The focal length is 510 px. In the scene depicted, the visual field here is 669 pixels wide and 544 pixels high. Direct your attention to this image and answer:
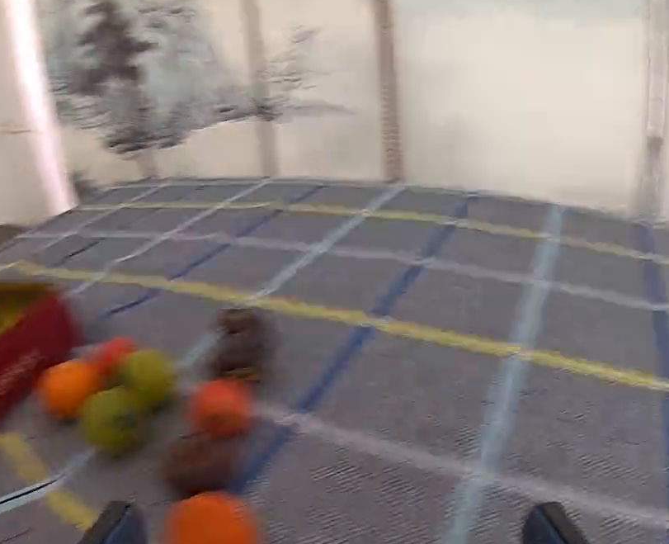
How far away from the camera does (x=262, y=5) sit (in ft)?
3.85

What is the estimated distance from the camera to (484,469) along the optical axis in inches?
8.83

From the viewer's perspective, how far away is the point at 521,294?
380 mm

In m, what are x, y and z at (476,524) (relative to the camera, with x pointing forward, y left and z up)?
(0.195, -0.063, -0.108)

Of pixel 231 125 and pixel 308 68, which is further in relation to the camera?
pixel 231 125

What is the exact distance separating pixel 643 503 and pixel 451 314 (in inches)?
7.72

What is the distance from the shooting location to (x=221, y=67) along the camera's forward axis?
1330 mm

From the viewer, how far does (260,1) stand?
117.0 centimetres

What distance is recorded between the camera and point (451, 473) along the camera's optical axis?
0.22 metres

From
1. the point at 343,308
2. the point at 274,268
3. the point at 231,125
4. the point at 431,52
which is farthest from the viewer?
the point at 231,125

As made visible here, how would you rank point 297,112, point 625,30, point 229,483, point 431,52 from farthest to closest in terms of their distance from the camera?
point 297,112 > point 431,52 > point 625,30 > point 229,483

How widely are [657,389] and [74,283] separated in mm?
527

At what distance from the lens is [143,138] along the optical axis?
1566mm

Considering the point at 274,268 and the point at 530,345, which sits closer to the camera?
the point at 530,345

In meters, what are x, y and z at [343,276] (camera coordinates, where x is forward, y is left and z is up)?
(0.428, -0.008, -0.004)

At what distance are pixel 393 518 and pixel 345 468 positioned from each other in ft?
0.13

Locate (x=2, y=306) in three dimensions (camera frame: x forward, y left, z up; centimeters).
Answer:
(40.6, 31.3, -1.9)

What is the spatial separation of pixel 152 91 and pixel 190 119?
17.7cm

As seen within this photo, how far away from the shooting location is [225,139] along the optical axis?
142.7 cm

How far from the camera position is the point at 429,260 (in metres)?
0.45

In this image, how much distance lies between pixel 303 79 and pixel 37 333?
0.98 metres

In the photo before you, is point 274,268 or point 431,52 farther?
point 431,52

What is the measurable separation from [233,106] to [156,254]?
0.96 metres
